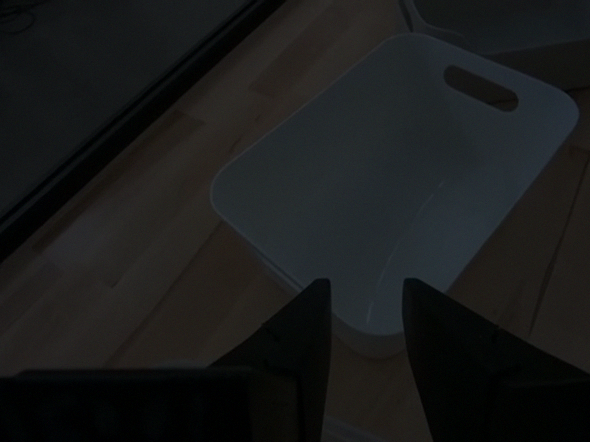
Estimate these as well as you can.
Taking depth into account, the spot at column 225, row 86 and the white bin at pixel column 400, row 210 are 230 mm apart.
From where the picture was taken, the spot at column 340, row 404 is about 239 mm away.
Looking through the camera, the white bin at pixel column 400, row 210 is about 296 mm away.
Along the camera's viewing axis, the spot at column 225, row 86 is 414 mm out.
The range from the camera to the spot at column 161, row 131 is 393 mm.
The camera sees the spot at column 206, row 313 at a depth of 286 mm.
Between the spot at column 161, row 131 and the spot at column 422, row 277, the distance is 277 mm.
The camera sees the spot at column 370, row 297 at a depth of 265 mm.
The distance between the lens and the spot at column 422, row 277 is 266 mm.
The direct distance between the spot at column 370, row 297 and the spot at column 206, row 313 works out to 116 mm.
